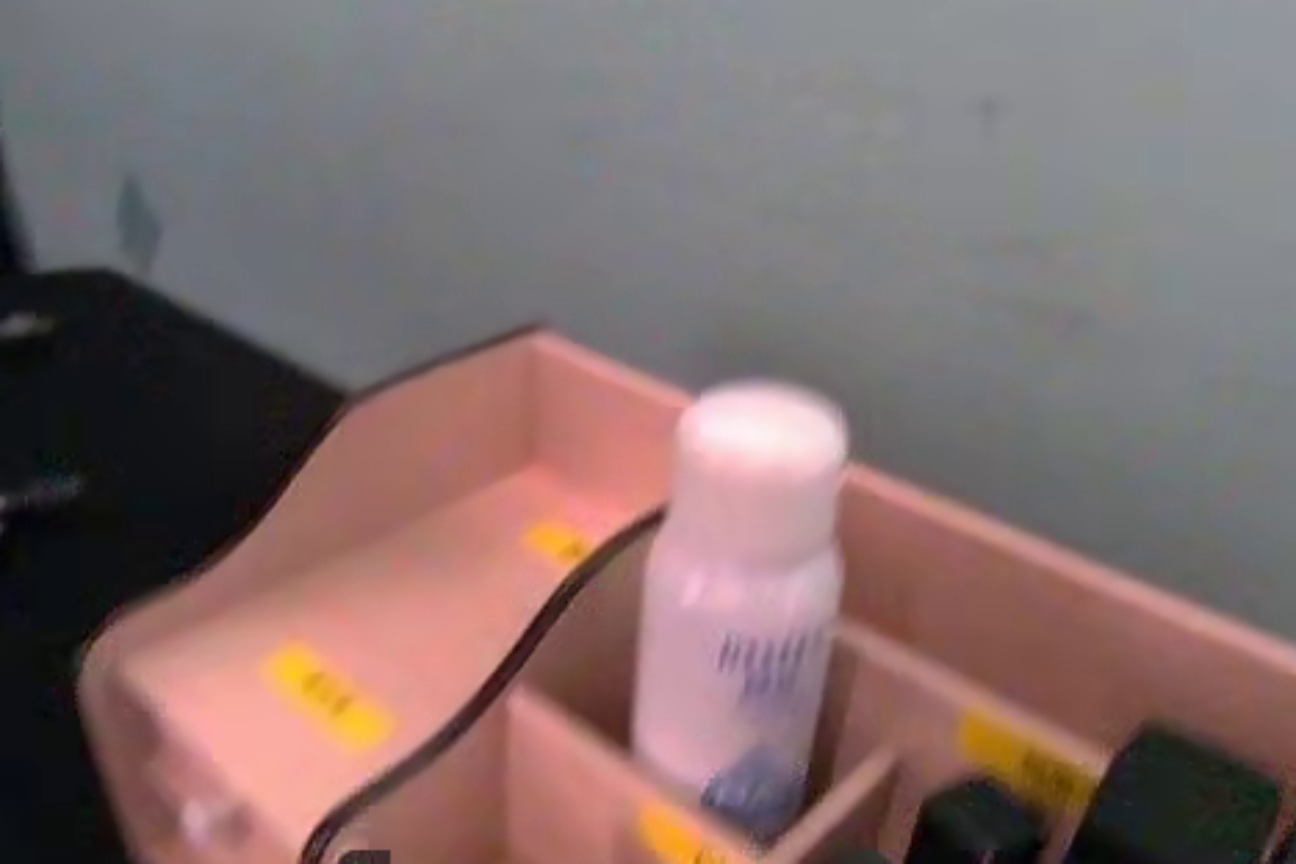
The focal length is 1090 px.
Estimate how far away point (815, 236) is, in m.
0.401
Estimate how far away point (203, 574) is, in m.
0.333
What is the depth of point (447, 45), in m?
0.494
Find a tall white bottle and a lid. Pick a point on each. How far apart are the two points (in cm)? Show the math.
Tall white bottle: pixel (743, 566), depth: about 22.4 cm
Lid: pixel (762, 444), depth: about 21.5 cm
Gap in the image plane: about 2.4 cm
Depth gap = 22.4 - 21.5 = 0.9 cm
Straight-line distance = sqrt(gap in the image plane^2 + depth gap^2) = sqrt(2.4^2 + 0.9^2) = 2.6 cm
